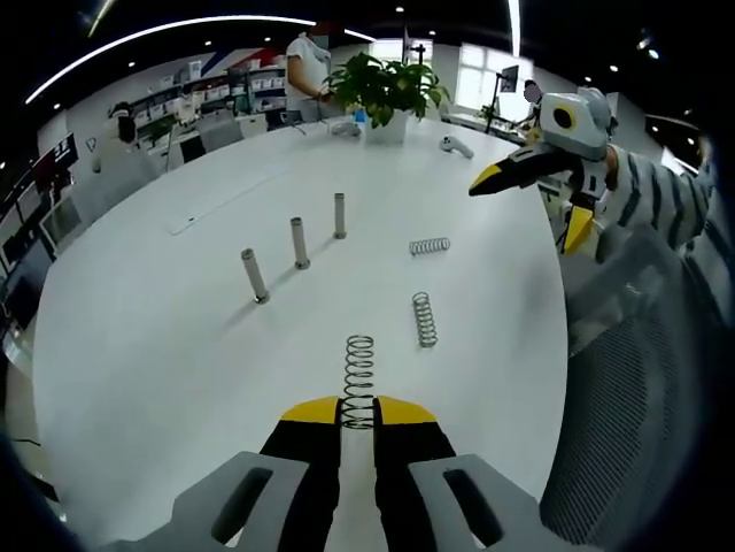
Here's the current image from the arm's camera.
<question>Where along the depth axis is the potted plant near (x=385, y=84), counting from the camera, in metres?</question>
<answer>0.536 metres</answer>
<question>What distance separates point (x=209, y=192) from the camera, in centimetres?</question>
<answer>43.8 centimetres</answer>
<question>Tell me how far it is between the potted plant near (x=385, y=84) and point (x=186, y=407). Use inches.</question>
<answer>32.6 inches</answer>
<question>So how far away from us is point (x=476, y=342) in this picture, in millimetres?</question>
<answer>202 millimetres</answer>
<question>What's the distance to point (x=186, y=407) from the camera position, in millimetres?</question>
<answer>145 millimetres</answer>
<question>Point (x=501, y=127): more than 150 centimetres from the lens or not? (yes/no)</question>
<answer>Yes</answer>
